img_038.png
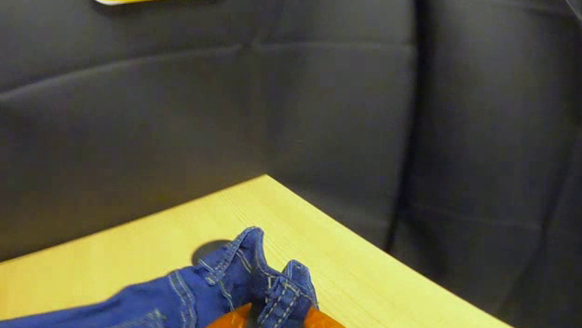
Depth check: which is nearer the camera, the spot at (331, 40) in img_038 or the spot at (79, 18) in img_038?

spot at (79, 18) in img_038

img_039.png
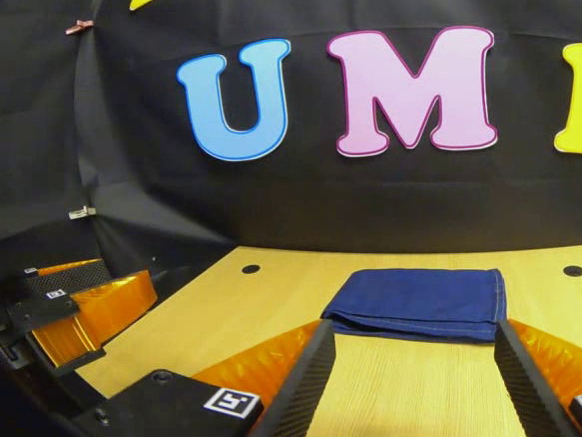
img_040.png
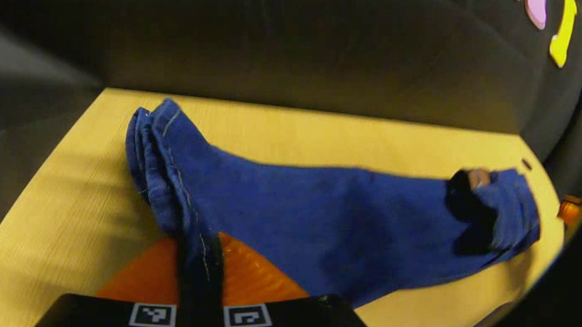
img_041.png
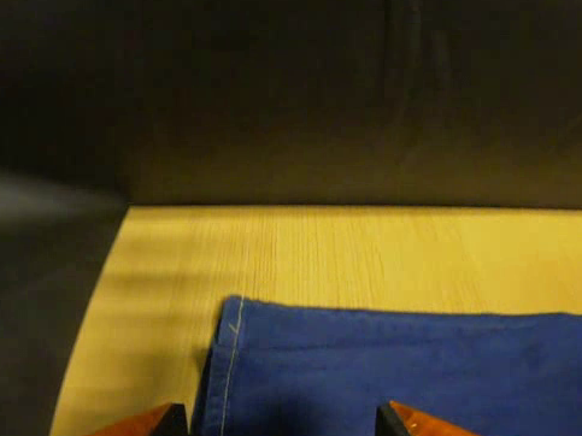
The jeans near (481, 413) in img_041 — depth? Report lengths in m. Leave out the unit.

0.205

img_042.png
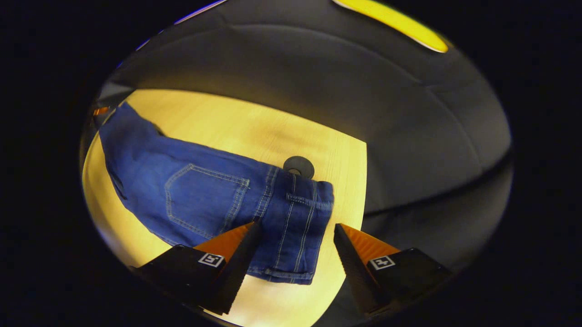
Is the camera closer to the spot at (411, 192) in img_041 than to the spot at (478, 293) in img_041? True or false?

False

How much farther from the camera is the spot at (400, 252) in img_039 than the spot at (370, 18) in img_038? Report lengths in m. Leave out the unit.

0.510

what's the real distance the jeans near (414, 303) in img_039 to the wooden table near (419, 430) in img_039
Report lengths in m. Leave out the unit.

0.297

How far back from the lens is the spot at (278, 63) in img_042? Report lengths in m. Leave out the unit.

0.199

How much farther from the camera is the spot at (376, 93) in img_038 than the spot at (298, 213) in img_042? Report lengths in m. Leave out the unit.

0.171

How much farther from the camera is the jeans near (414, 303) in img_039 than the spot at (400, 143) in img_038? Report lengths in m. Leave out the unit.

0.124

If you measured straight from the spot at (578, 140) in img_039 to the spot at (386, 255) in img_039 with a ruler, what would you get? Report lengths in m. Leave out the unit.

0.610

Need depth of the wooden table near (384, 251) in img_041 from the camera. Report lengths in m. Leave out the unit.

0.323

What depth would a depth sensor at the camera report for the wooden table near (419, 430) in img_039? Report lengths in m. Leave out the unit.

0.319

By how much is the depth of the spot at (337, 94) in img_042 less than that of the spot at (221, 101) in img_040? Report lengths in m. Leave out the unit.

0.065

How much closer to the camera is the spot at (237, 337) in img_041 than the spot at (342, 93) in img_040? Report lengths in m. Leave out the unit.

0.073

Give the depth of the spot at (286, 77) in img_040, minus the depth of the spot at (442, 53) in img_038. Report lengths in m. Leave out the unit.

-0.092

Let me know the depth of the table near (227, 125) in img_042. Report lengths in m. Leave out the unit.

0.285

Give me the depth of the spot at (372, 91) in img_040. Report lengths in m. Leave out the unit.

0.325

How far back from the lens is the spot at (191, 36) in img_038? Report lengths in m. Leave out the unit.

0.302

